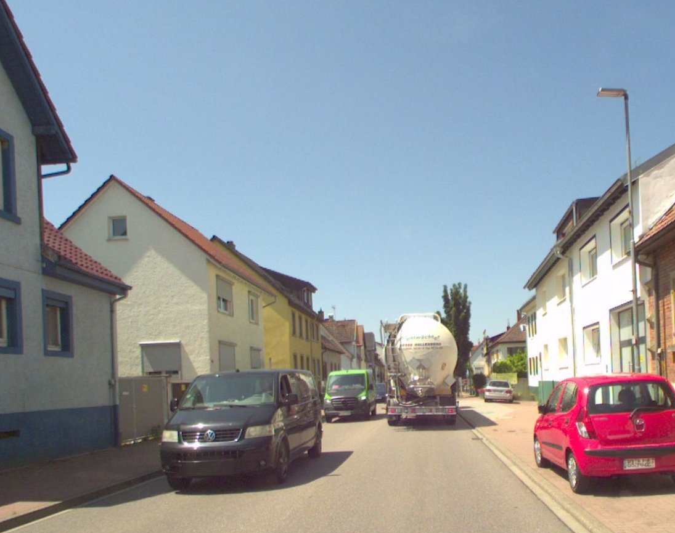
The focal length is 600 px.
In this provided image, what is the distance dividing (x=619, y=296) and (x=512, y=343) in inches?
2348

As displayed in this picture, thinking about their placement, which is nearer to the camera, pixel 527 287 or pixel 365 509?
pixel 365 509

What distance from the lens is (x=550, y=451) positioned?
854 cm

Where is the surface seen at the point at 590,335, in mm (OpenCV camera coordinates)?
(9033, 2378, 20472)

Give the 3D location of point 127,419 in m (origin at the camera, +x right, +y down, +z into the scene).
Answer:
(-6.10, 4.48, 17.78)

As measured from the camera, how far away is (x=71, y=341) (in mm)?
15103

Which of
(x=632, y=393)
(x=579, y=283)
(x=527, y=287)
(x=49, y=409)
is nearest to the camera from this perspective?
(x=632, y=393)

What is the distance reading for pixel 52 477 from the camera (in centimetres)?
1105

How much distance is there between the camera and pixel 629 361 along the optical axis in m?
15.9

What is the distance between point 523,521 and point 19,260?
38.9ft

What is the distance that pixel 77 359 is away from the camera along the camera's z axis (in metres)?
15.2

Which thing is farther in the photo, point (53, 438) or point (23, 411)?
point (53, 438)

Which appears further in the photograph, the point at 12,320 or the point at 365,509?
the point at 12,320

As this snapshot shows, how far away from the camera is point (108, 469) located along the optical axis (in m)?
11.8

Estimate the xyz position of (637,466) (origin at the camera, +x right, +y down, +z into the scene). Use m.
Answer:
(3.73, 2.42, 6.79)

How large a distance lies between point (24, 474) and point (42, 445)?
1949mm

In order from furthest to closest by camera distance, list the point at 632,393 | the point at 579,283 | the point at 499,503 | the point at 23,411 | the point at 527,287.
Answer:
the point at 527,287, the point at 579,283, the point at 23,411, the point at 632,393, the point at 499,503

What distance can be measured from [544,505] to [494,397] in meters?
30.2

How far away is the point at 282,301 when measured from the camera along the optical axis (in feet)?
127

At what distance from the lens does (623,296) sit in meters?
16.0

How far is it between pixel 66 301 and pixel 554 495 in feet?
40.3

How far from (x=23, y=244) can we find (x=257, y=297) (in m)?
18.2

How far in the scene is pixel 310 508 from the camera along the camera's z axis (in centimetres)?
712
